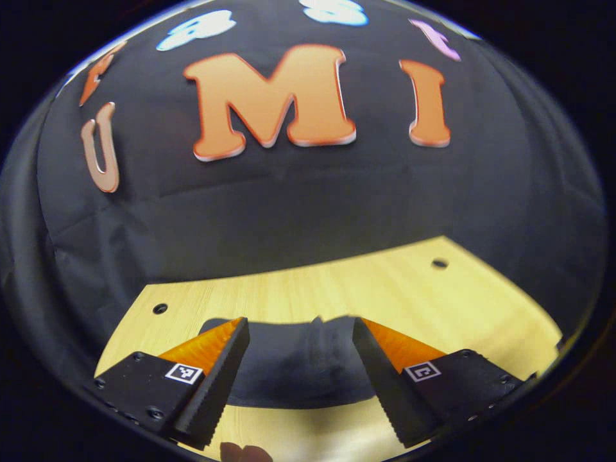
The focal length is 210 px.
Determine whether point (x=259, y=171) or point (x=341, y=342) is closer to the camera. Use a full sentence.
Looking at point (x=259, y=171) and point (x=341, y=342), what sits nearer the lens is point (x=341, y=342).
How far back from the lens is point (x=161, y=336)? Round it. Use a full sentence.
Point (x=161, y=336) has a depth from the camera of 0.32 m.
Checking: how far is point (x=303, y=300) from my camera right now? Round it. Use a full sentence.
The distance between the lens and point (x=303, y=300) is 0.42 m.
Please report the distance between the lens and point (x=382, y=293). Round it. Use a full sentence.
From where the picture was taken, point (x=382, y=293) is about 0.41 m away.
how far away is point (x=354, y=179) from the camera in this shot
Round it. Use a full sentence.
Relative to the camera, point (x=354, y=179) sits at a depth of 0.43 m.
